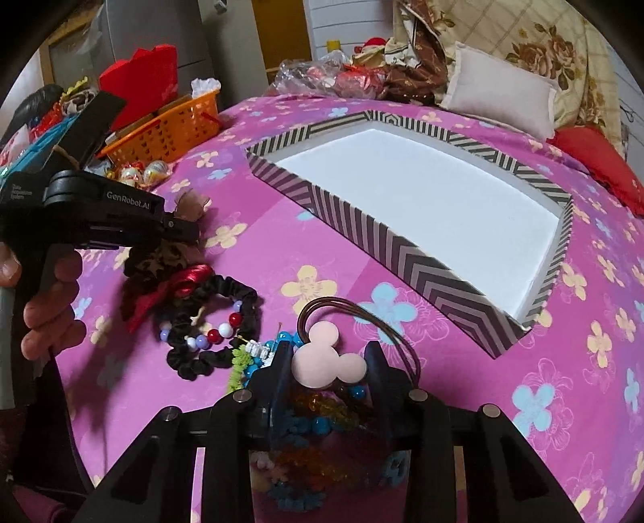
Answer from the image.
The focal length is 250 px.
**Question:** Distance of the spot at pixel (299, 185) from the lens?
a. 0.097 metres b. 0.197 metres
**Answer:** b. 0.197 metres

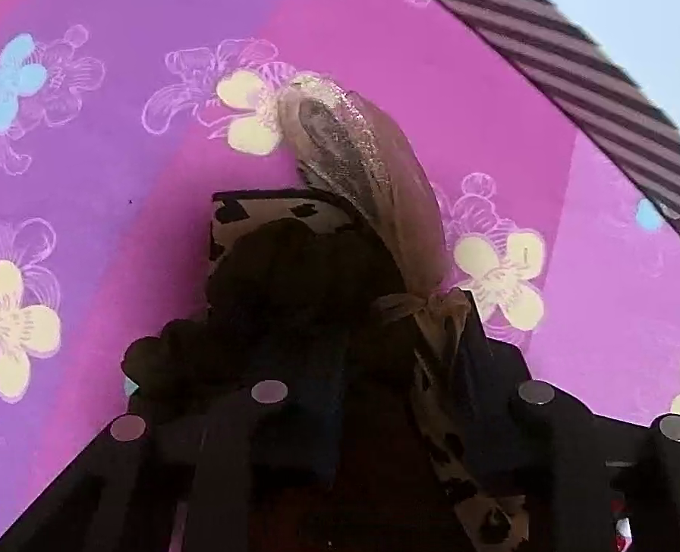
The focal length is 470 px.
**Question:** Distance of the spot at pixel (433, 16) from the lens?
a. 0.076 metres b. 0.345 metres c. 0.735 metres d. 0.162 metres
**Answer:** d. 0.162 metres

